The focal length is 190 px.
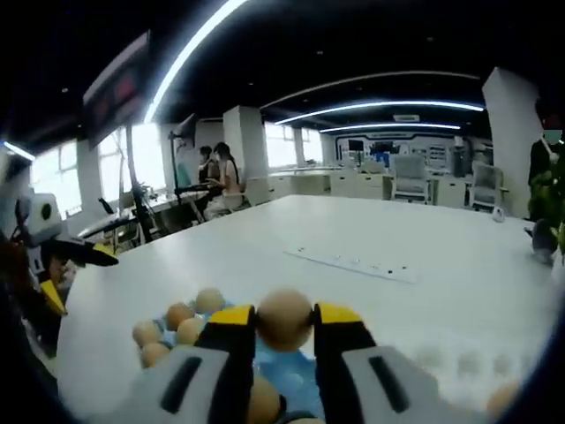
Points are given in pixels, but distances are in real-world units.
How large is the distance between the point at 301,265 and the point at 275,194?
3.191m

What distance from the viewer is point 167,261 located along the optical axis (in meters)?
0.397

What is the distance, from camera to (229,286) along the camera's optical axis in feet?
0.979

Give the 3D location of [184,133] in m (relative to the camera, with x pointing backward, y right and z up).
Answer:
(-1.503, -0.990, 0.838)

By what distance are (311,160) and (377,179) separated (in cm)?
424.1

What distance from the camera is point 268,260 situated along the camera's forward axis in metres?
0.383

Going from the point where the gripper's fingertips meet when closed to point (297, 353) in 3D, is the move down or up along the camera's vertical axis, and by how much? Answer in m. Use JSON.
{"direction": "down", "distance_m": 0.071}

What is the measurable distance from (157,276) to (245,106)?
4454 mm

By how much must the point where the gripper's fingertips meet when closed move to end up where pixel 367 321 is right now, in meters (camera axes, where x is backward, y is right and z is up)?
(-0.064, 0.093, -0.074)

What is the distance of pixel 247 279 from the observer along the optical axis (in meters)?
0.317

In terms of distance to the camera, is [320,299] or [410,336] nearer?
[410,336]

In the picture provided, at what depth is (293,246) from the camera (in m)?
0.436

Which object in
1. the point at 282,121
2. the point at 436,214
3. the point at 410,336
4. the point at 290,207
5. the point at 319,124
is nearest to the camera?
the point at 410,336

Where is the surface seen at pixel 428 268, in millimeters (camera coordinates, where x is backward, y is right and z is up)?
(-258, 265, -93)

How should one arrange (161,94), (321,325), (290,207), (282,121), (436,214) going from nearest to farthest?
(321,325) → (436,214) → (290,207) → (161,94) → (282,121)

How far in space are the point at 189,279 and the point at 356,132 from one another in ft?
23.033

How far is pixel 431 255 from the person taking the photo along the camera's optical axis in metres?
0.294

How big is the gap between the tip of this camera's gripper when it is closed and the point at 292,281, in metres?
0.182

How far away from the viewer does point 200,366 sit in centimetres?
4.5

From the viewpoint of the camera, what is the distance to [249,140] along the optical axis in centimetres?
399.8

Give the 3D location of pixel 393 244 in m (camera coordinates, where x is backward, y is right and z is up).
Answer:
(-0.375, 0.251, -0.060)

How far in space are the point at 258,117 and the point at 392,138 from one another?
188.09 inches

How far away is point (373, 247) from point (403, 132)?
699.2 cm

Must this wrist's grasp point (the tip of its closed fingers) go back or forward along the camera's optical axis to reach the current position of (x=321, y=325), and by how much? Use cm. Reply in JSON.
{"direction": "back", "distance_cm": 4.8}

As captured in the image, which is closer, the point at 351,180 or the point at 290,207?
the point at 290,207

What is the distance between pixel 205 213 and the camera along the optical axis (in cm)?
209.8
